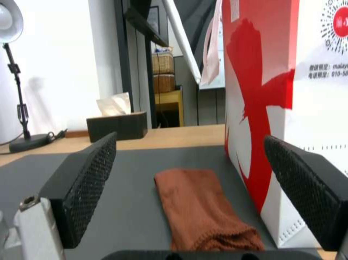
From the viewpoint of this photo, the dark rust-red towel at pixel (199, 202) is 24.7 centimeters away.
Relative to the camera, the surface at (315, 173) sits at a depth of 8.0 centimeters.
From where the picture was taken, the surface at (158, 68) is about 201.3 centimeters away.
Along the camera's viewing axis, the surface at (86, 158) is 8.7 centimeters out.
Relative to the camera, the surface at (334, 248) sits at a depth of 7.4 centimeters.
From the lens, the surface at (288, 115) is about 17.9 centimeters away.
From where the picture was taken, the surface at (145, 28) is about 107.8 centimeters away.
